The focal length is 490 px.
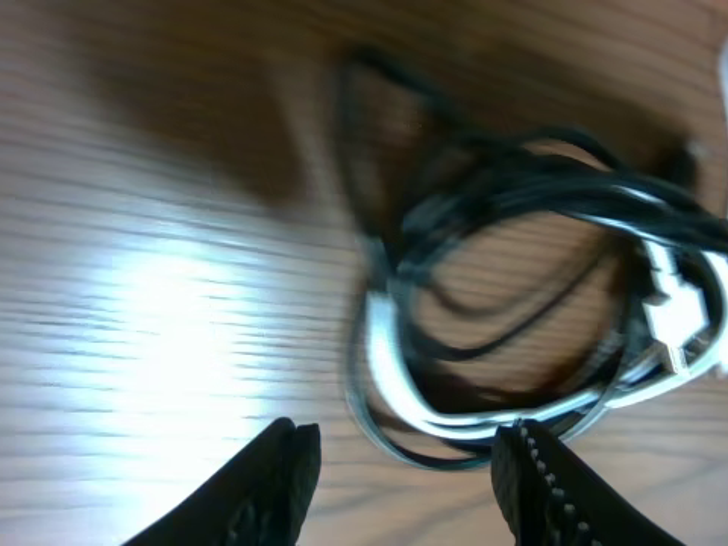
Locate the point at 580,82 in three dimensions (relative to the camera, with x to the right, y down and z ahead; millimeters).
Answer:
(60, -53, 131)

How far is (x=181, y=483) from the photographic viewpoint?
0.517 feet

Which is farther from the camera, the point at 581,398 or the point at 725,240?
the point at 581,398

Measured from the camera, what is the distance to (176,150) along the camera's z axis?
0.378ft

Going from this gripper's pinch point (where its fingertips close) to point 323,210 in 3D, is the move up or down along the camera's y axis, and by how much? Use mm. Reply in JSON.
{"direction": "up", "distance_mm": 50}

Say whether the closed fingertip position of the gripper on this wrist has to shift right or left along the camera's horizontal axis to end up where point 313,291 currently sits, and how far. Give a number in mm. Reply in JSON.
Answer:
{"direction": "left", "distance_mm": 21}

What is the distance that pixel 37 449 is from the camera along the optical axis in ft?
0.460

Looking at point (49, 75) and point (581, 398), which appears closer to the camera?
point (49, 75)

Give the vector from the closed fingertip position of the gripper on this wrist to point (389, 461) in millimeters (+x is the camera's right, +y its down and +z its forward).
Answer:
(2, 35, 84)

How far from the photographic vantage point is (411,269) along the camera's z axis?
141mm

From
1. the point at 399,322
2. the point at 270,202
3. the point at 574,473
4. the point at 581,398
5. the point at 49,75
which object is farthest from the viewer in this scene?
the point at 581,398

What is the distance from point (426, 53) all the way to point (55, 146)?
0.085 metres

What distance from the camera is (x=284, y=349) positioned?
146 millimetres

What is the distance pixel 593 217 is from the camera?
0.436 ft

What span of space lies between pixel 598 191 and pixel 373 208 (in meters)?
0.062

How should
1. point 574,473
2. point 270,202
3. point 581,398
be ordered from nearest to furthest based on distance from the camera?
point 574,473, point 270,202, point 581,398

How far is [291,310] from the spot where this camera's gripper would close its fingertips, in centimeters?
5.8

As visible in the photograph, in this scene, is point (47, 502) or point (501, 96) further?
point (47, 502)

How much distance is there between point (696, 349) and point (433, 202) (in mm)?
118

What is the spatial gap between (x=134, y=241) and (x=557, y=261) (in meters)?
0.123

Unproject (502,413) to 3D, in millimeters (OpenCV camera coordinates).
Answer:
(52, 52, 180)

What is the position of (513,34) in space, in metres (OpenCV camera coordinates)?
(0.038, -0.061, 0.121)

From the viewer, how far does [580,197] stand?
0.428 ft

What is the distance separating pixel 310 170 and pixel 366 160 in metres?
0.015

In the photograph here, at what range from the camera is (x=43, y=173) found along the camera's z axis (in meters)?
0.111

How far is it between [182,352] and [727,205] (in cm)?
18.8

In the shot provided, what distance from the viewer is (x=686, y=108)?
0.472 ft
